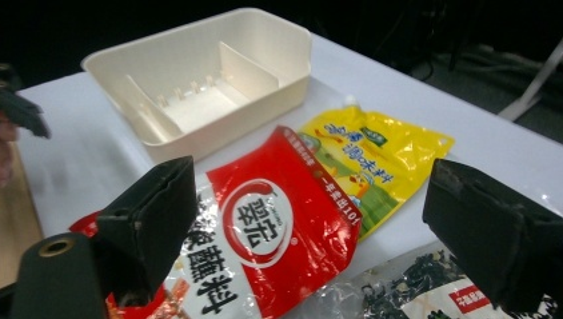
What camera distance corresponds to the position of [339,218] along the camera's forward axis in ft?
0.703

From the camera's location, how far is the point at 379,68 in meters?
0.469

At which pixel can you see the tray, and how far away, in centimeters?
[206, 87], 42.5 centimeters

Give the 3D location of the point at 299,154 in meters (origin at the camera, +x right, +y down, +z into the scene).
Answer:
(0.017, -0.005, 0.273)

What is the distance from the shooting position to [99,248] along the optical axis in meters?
0.062

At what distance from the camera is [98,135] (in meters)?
0.359

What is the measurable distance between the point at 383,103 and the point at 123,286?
1.302 ft

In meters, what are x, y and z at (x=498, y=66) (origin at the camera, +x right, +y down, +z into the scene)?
(1.255, -0.541, 1.667)

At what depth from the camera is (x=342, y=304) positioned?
0.190 meters

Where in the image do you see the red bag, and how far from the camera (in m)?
(266,234), 0.238 m

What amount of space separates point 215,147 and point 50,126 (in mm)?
233

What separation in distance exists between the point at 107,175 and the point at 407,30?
60.70 inches

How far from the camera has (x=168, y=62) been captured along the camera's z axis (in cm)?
37.2

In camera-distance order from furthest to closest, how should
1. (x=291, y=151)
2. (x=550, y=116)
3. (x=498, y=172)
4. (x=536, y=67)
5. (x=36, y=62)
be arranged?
(x=536, y=67) → (x=550, y=116) → (x=36, y=62) → (x=498, y=172) → (x=291, y=151)

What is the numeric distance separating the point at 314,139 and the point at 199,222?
148 mm

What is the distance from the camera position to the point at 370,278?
0.202 m

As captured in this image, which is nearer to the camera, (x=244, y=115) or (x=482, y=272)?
(x=482, y=272)

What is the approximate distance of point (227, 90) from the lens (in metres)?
0.423

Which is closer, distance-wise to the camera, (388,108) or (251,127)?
(251,127)
